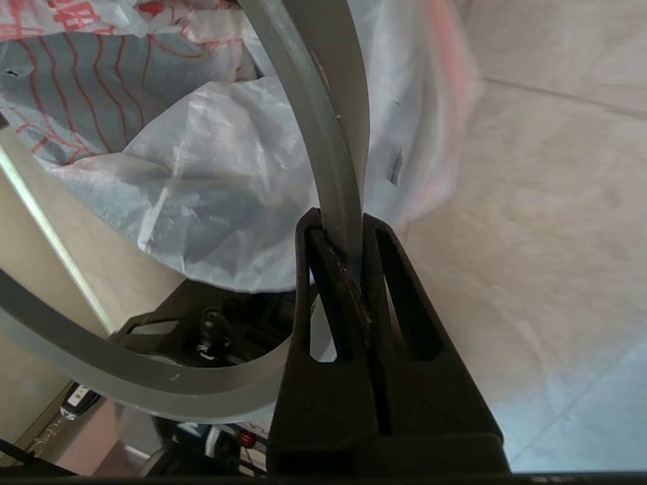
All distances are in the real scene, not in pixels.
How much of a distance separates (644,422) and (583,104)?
0.480m

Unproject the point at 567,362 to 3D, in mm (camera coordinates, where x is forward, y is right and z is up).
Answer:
(588, 331, -162)

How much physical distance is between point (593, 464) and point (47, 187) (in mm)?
1121

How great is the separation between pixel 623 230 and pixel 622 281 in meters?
0.072

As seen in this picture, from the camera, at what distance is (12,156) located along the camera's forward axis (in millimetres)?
857

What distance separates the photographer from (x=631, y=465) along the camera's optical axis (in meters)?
0.660

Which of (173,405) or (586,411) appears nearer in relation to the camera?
(173,405)

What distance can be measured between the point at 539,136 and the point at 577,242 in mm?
133

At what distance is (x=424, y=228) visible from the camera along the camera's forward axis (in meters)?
0.528

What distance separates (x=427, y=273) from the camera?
1.902ft

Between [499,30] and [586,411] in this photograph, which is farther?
[586,411]

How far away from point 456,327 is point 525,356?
0.333 feet

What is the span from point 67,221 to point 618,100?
98.2 cm

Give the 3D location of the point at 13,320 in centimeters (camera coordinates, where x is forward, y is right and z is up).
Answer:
(19.9, -14.5, -3.7)

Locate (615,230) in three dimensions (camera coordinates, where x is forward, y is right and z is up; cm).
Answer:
(44.4, 29.8, 1.2)

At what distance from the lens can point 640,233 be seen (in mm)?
435

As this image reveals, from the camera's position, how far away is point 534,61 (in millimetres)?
379

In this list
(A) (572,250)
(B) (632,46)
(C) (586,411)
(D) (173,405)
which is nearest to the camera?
(D) (173,405)

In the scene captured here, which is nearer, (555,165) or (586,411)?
(555,165)

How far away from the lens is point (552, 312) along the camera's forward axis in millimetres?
545

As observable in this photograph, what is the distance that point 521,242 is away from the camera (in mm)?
495

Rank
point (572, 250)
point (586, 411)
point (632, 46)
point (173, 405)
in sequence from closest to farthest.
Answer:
point (173, 405), point (632, 46), point (572, 250), point (586, 411)

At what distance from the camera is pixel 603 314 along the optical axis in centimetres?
51.5
